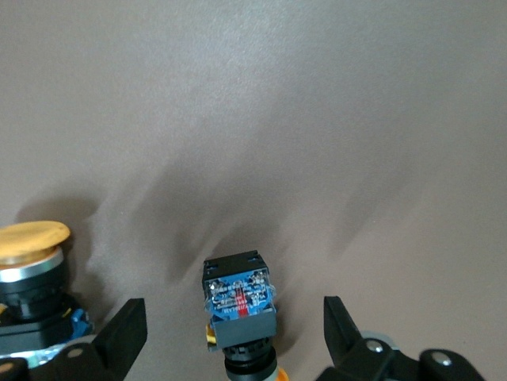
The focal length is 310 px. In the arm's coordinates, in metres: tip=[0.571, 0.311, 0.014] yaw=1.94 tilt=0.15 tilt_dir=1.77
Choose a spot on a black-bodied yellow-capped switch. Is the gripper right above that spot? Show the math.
Black-bodied yellow-capped switch: pixel (239, 307)
Going straight down, the gripper lands at: (235, 303)
Offset right in the picture ≈ 0.002 m
Offset up in the picture ≈ 0.002 m
Picture right, in the arm's axes = (cos(yaw), sin(yaw)) = (cos(1.94), sin(1.94)) = (-0.361, 0.933)
Picture up, in the arm's axes = (-sin(yaw), cos(yaw)) = (-0.933, -0.361)
Move = offset right × picture right + offset up × picture up = 0.002 × (-0.361, 0.933) + 0.002 × (-0.933, -0.361) = (-0.003, 0.001) m
New position = tip + move = (0.571, 0.311) + (-0.003, 0.001) = (0.568, 0.312) m
Length of the move = √((-0.003)² + 0.001²) = 0.003 m
Lined up (within 0.02 m)? 0.003 < 0.02, so yes
